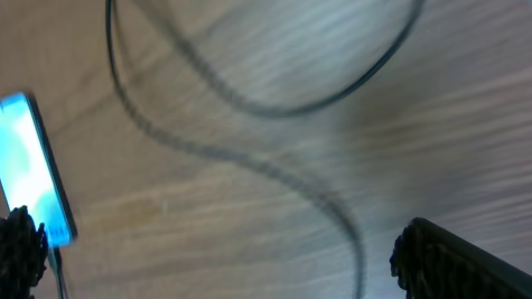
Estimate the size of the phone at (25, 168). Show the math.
True span ≈ 16.1 cm
Edge pixels: (3, 98), (51, 246)
Apparent span = √((51 - 3)² + (246 - 98)²) = 156 px
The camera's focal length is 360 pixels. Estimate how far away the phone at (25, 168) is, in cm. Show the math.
Depth = focal length × true span / apparent span = 360 × 16.1 / 156 = 37.2 cm
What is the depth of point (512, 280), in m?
0.063
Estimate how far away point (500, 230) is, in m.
0.250
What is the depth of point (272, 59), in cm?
28.7
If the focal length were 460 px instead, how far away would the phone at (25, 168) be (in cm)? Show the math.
Depth = focal length × true span / apparent span = 460 × 16.1 / 156 = 47.5 cm
